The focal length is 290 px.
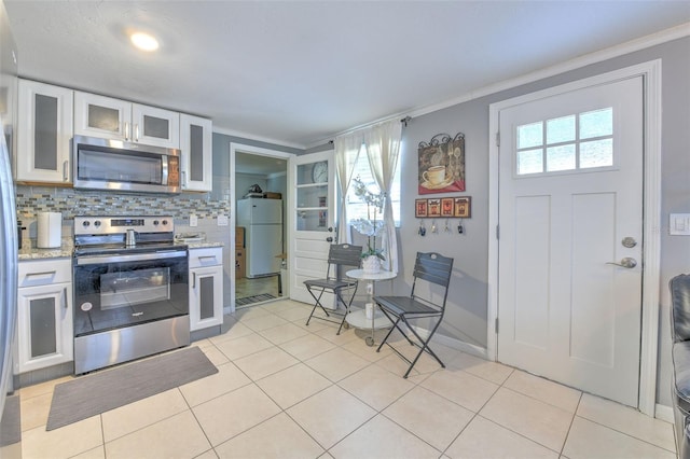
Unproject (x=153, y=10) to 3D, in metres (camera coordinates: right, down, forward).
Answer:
(-1.01, -1.16, 1.53)

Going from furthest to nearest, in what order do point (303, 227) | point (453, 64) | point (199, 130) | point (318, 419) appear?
point (303, 227) → point (199, 130) → point (453, 64) → point (318, 419)

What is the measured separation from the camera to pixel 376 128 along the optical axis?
10.3 feet

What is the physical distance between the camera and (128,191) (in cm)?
269

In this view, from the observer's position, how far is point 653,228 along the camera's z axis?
1.75 m

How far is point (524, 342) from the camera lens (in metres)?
2.26

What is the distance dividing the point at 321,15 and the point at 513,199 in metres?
1.88

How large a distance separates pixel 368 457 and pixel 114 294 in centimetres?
226

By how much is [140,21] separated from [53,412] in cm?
238

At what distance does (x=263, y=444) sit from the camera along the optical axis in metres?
1.53

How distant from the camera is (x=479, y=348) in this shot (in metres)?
2.50

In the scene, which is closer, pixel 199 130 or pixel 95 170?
pixel 95 170

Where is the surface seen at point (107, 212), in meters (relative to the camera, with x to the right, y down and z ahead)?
(-2.25, -0.16, 2.75)

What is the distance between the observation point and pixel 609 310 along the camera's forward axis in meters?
1.91

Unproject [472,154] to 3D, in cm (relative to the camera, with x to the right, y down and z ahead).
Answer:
(111, -65, 252)

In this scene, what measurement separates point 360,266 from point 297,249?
1.17 m

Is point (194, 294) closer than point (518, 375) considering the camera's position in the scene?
No

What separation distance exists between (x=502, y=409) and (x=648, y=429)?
2.47 feet

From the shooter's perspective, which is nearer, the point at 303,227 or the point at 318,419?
the point at 318,419

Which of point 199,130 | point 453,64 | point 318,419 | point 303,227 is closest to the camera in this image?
point 318,419

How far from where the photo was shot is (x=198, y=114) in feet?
9.96

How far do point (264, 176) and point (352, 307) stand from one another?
178 inches

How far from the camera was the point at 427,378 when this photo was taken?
84.9 inches
